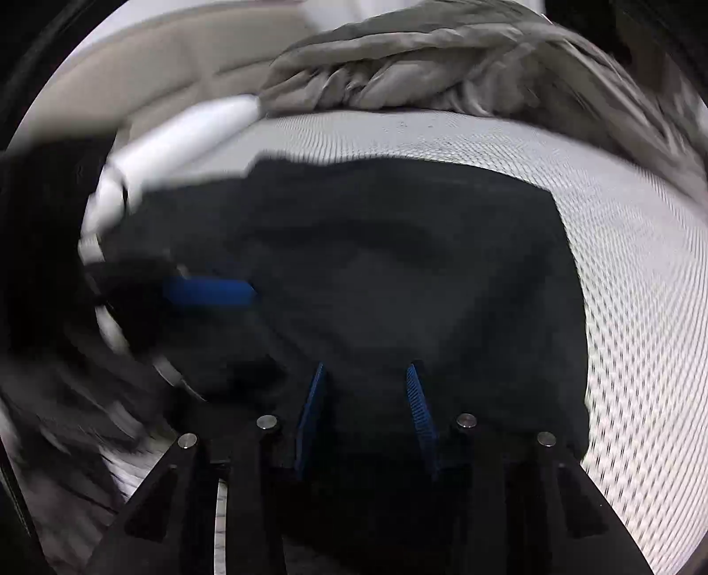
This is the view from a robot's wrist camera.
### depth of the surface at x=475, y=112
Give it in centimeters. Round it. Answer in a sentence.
The surface at x=475, y=112 sits 46 cm from the camera.

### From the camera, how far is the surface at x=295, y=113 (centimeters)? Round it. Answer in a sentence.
The estimated depth of the surface at x=295, y=113 from the camera is 64 cm.

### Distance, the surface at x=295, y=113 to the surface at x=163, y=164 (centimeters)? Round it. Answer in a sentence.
As the crow flies, the surface at x=295, y=113 to the surface at x=163, y=164 is 40 cm.

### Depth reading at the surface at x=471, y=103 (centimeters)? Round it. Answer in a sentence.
The distance from the camera to the surface at x=471, y=103 is 45 cm.

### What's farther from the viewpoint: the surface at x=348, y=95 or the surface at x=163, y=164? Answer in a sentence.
Looking at the surface at x=348, y=95 and the surface at x=163, y=164, the one further back is the surface at x=348, y=95.

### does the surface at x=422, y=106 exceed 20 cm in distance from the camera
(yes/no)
Yes

